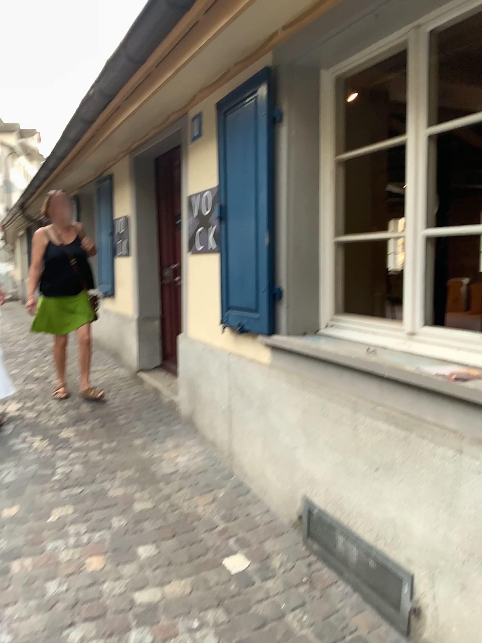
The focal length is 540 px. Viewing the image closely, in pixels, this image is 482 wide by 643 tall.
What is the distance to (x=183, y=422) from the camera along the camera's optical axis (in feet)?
12.7

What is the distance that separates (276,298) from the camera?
2.55 meters

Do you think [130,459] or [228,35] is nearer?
[228,35]

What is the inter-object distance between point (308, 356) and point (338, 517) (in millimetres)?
664

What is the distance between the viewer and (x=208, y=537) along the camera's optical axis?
2500 mm

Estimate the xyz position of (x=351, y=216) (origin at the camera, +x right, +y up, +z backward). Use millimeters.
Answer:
(554, 524, -2715)

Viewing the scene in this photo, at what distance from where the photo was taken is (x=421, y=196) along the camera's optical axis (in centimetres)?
203

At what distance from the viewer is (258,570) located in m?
2.26

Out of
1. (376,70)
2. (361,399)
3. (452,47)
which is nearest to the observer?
(361,399)

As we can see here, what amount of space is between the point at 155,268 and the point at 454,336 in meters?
3.21

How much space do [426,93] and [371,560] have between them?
176 centimetres

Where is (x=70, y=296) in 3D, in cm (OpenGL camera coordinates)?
(-140, 19, -438)

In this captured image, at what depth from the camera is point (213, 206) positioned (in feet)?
10.5

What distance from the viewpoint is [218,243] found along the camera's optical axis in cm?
318

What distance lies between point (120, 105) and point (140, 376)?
2.38 meters

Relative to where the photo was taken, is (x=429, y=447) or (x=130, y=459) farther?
(x=130, y=459)

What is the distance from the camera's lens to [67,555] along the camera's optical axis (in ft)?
7.72

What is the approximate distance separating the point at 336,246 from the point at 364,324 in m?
0.43

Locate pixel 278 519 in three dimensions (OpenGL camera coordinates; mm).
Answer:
(177, -968, -2592)

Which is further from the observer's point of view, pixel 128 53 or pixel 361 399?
pixel 128 53

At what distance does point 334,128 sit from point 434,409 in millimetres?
1459

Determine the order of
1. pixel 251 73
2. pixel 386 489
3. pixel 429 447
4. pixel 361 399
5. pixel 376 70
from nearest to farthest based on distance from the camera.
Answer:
pixel 429 447
pixel 386 489
pixel 361 399
pixel 376 70
pixel 251 73

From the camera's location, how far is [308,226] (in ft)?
8.41
